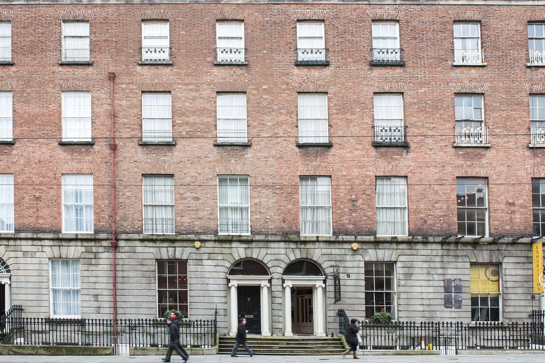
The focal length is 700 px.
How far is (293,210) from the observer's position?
29.1m

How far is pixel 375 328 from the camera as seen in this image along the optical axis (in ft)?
93.1

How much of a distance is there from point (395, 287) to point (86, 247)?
42.1ft

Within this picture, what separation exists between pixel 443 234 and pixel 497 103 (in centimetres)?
608

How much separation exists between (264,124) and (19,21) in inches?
442

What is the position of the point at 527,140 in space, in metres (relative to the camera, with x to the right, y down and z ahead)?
(10.85, -1.73, 29.75)

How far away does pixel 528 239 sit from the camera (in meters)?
29.3

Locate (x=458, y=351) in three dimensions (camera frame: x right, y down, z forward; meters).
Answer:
(7.16, 6.56, 27.00)

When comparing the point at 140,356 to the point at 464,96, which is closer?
the point at 140,356

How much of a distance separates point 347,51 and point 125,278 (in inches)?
522

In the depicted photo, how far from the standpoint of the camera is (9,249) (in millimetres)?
28500

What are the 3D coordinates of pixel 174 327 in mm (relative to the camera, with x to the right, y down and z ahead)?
(-3230, 4782, 22984)

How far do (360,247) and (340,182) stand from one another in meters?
2.82

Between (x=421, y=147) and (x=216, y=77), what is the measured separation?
9.12 meters

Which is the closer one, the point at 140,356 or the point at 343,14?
the point at 140,356

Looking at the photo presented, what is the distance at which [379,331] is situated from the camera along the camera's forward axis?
28.4m

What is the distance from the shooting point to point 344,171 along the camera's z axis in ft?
96.0

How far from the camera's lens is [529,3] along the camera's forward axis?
1193 inches

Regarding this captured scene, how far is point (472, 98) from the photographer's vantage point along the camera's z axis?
3003cm

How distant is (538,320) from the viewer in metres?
28.7
